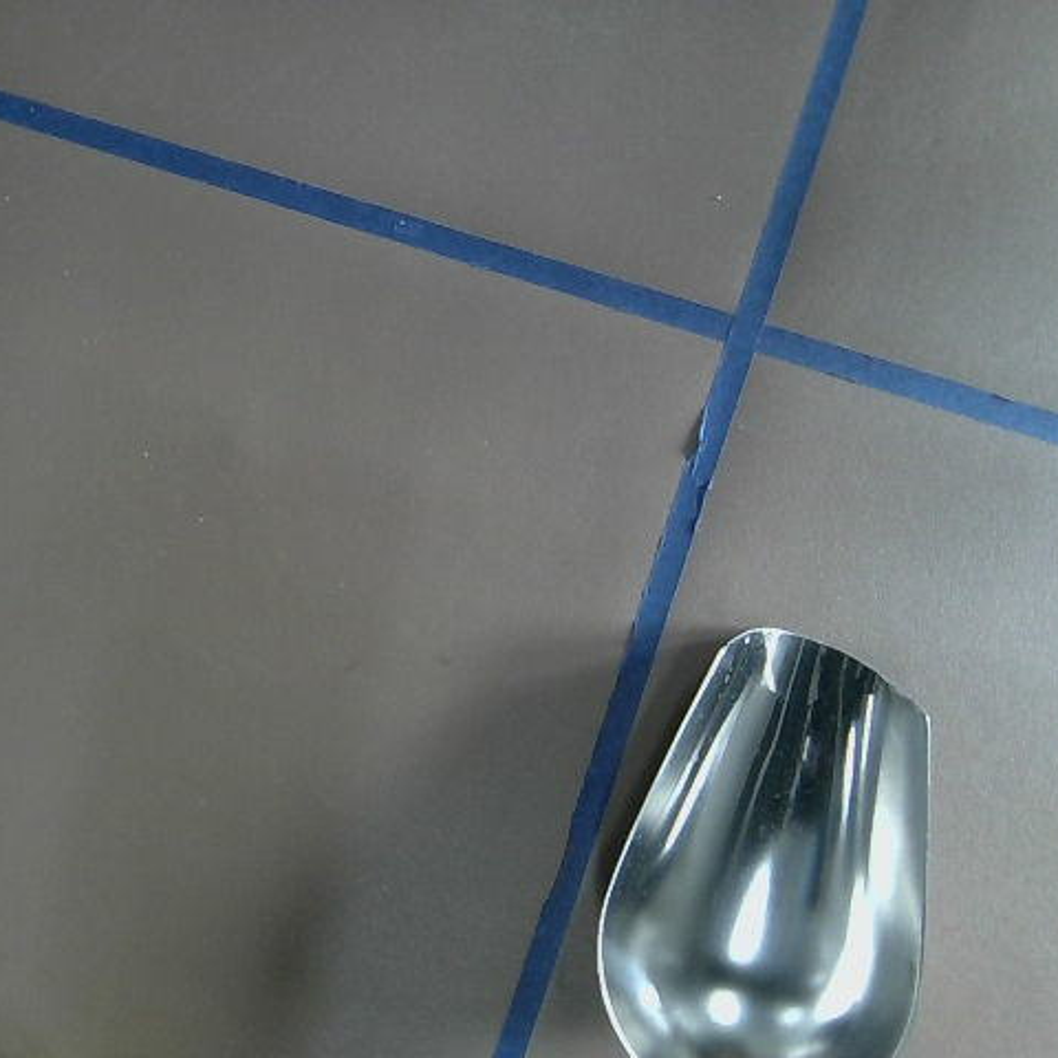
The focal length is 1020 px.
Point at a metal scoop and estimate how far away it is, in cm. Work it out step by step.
Location: (763, 904)
Edge pixels: (627, 844), (924, 844)
Span in pixels = 924 − 627 = 297 px
Actual span ≈ 9.6 cm
Depth = focal length × actual span ÷ span in pixels = 1020 × 9.6 ÷ 297 = 33.0 cm
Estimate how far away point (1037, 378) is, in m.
0.34
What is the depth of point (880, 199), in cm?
34.4
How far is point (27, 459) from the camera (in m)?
0.35
